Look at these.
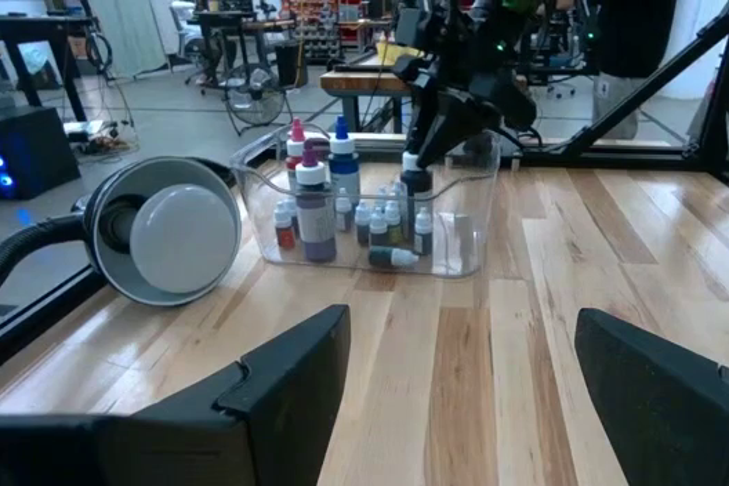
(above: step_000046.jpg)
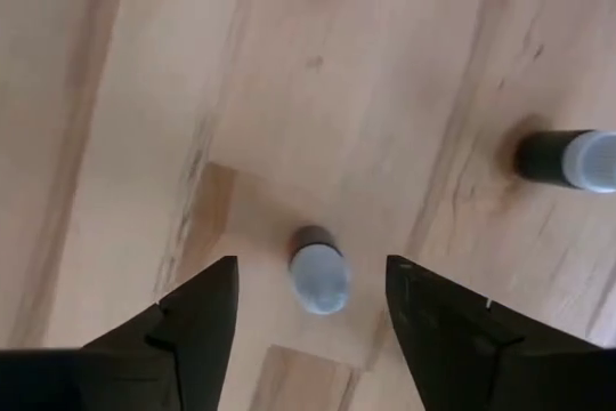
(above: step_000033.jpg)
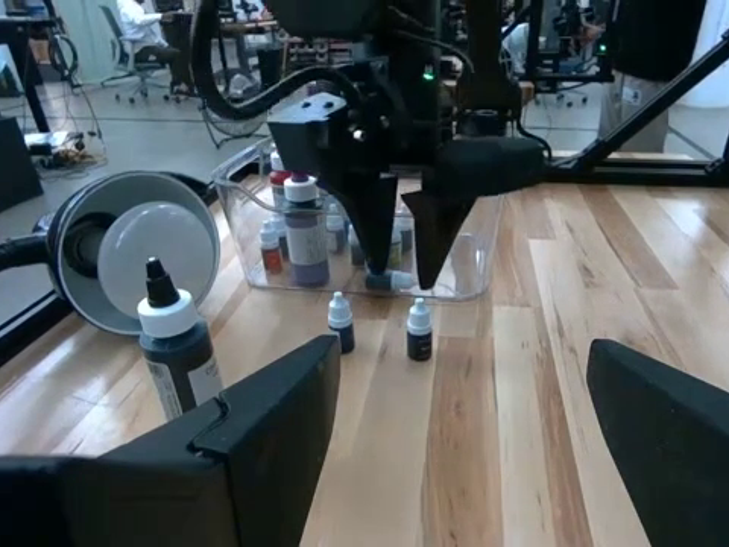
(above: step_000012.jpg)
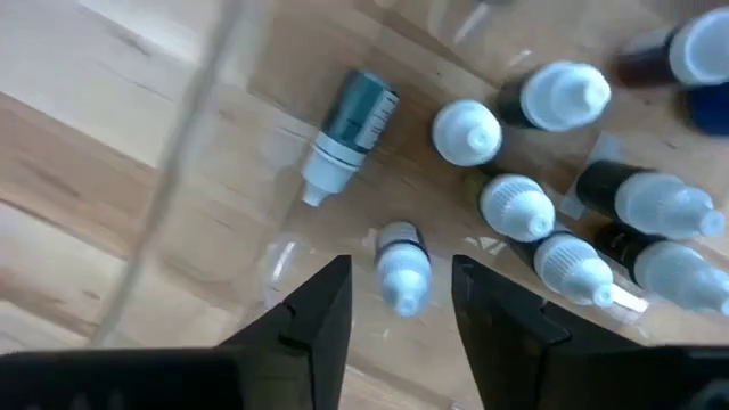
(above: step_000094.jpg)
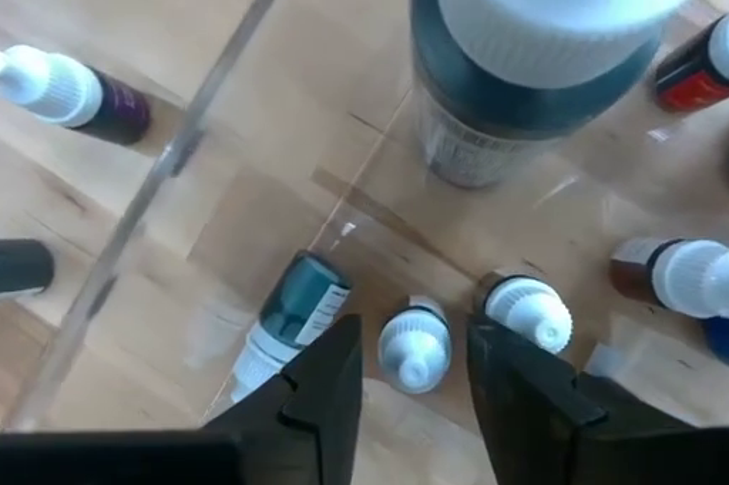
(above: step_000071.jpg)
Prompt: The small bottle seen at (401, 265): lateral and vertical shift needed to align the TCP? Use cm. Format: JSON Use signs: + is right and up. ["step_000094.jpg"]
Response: {"right_cm": -0.1, "up_cm": 0.3}

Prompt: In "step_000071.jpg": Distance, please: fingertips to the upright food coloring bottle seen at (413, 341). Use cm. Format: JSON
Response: {"result_cm": 0.9}

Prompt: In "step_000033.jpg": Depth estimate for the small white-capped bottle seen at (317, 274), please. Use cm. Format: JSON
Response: {"result_cm": 11.0}

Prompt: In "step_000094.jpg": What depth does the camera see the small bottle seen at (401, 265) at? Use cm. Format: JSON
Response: {"result_cm": 10.5}

